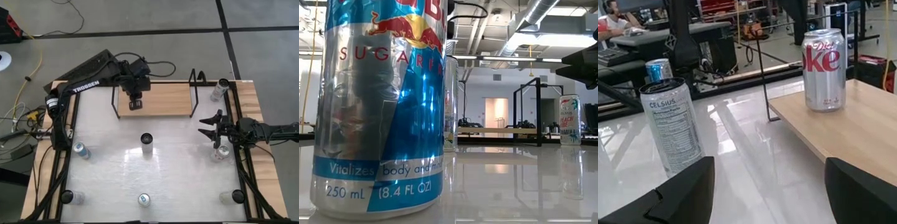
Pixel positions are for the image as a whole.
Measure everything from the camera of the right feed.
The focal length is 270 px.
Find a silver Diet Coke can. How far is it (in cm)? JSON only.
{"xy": [823, 67], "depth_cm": 41.5}
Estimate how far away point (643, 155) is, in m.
0.502
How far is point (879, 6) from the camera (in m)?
5.027
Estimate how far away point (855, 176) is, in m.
0.085
